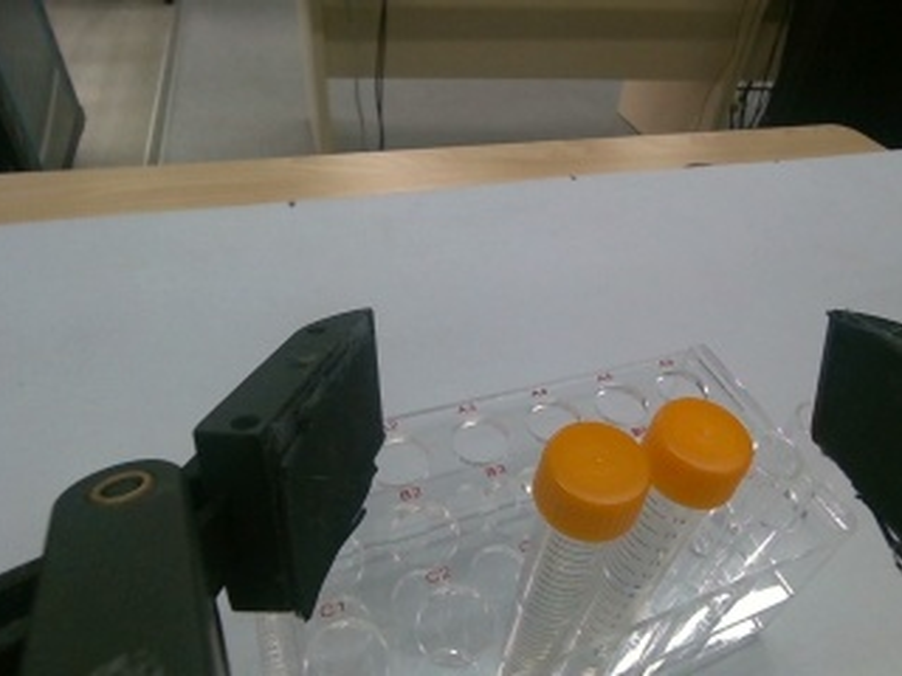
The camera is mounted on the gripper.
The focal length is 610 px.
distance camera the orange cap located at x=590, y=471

0.112 m

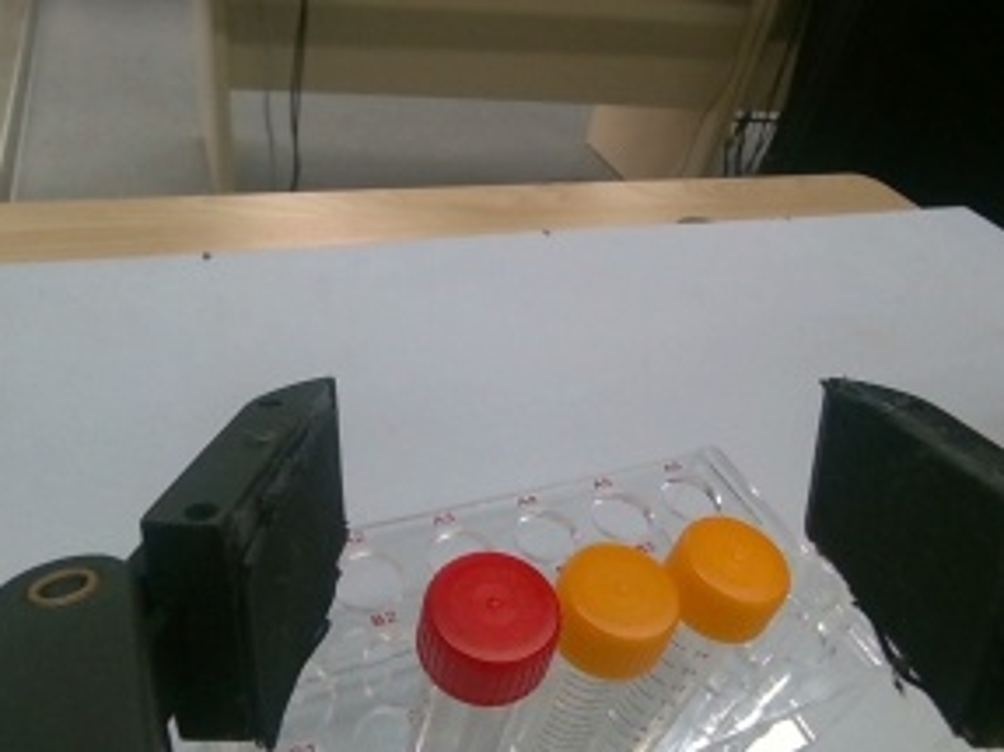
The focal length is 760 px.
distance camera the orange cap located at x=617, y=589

0.125 m

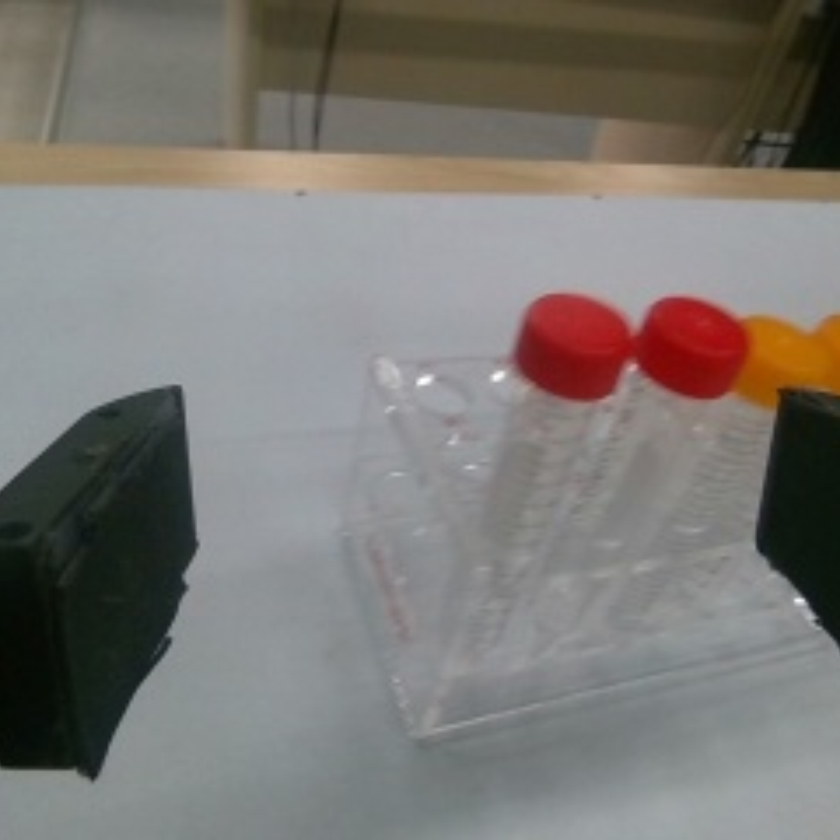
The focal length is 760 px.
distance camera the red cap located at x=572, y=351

0.137 m

